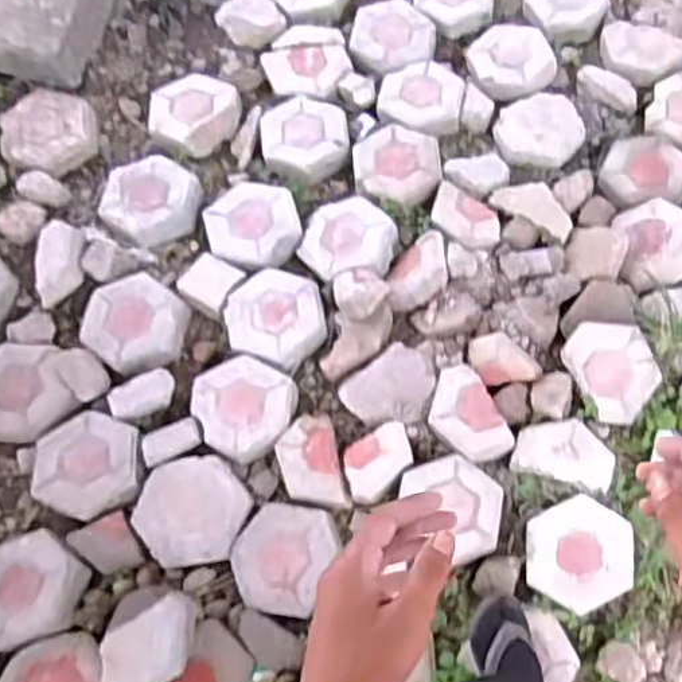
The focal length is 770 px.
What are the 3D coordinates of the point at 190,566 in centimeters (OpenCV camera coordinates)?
(-27.9, 44.1, 153.0)

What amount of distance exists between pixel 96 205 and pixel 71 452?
24.44 inches

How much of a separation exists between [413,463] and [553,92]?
1.003 meters

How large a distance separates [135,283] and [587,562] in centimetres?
112.9

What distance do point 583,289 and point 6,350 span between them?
123.8 centimetres

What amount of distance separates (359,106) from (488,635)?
128.5cm

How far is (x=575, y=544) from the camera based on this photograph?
1.383 metres

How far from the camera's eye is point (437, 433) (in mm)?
1528

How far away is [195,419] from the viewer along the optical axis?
5.419 feet

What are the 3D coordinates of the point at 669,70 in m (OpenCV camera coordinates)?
(0.801, -0.656, 1.819)

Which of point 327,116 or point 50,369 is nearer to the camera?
point 50,369

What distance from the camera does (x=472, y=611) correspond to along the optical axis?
1.389 meters

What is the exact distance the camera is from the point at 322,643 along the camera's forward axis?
425 mm

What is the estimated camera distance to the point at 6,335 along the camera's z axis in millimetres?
1882

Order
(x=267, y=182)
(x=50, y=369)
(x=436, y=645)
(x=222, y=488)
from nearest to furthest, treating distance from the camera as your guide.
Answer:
(x=436, y=645) < (x=222, y=488) < (x=50, y=369) < (x=267, y=182)

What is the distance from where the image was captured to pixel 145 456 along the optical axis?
5.259ft

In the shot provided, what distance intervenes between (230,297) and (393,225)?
1.281 ft

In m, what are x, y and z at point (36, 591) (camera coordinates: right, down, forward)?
(-0.563, 0.486, 1.570)

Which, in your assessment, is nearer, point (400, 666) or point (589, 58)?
point (400, 666)

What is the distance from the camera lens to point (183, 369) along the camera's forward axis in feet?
5.597

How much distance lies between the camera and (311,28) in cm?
206.3

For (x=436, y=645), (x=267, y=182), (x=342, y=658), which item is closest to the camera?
(x=342, y=658)
